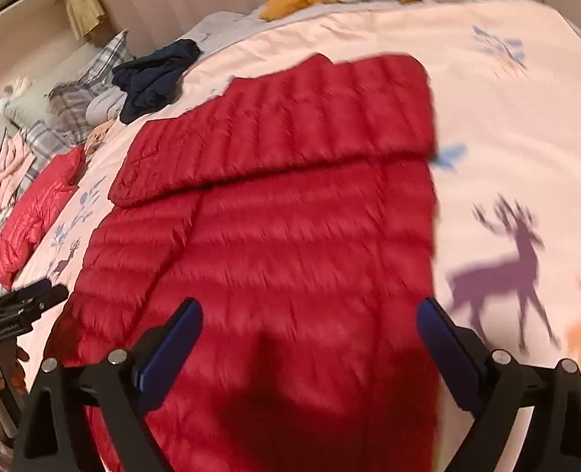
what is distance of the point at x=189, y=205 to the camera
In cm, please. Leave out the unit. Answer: 26.0
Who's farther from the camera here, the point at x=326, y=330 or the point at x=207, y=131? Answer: point at x=207, y=131
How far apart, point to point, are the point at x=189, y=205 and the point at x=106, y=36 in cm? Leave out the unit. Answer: 189.0
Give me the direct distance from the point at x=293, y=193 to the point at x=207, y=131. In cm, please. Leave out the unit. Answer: 14.4
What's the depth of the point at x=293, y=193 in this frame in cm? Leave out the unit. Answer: 21.1
